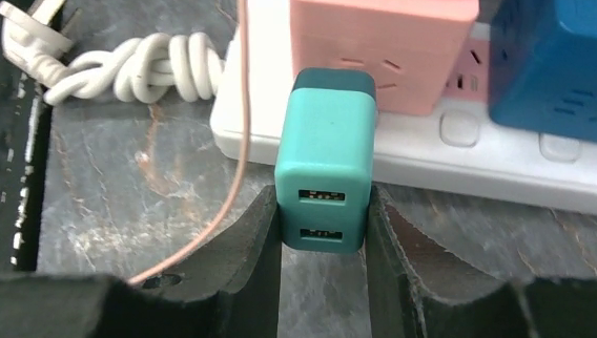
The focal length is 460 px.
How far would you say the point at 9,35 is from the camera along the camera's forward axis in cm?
21.7

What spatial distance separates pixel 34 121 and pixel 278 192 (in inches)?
6.25

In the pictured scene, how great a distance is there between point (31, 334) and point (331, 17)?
125 millimetres

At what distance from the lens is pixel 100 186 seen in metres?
0.21

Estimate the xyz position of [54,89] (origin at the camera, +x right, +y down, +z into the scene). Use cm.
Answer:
(-11.3, -3.7, 21.6)

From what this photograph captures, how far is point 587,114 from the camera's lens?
0.16 metres

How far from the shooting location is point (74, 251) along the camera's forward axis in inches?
7.93

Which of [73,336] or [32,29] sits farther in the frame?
[32,29]

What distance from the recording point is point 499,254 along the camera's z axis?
19.5 centimetres

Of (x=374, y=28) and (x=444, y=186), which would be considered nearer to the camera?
(x=374, y=28)

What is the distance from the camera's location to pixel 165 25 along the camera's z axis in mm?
244

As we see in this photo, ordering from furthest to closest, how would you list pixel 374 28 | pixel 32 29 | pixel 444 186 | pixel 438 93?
1. pixel 32 29
2. pixel 444 186
3. pixel 438 93
4. pixel 374 28

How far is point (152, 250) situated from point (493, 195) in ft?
0.48

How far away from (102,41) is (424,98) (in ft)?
0.56

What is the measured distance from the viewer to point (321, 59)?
0.521 feet

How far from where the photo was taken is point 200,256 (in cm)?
9.1

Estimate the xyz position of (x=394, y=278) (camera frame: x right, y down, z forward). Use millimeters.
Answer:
(17, 19, 78)

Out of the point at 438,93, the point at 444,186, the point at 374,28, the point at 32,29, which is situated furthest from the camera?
the point at 32,29

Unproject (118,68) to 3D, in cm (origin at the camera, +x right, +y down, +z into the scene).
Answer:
(-8.1, -4.6, 20.8)

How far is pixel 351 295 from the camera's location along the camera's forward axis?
191 mm

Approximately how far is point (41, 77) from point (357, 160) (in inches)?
6.86

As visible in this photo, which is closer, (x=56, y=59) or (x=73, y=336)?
(x=73, y=336)

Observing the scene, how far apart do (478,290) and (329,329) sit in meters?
0.13
